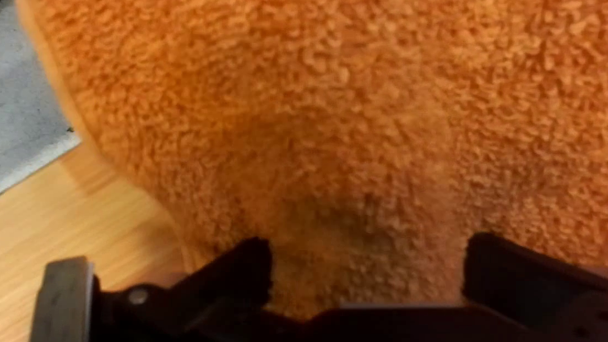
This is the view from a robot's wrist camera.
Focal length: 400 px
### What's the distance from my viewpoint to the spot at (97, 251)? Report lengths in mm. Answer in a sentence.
From where the picture was taken, the spot at (97, 251) is about 138 mm away.

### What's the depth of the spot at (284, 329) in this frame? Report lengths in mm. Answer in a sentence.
The camera is separated from the spot at (284, 329) by 81 mm.

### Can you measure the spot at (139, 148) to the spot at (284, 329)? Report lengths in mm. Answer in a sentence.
The distance from the spot at (139, 148) to the spot at (284, 329) is 72 mm.

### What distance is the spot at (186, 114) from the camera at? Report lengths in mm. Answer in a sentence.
The camera sees the spot at (186, 114) at a depth of 121 mm.

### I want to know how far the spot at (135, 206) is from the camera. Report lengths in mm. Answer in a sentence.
From the look of it, the spot at (135, 206) is 135 mm from the camera.

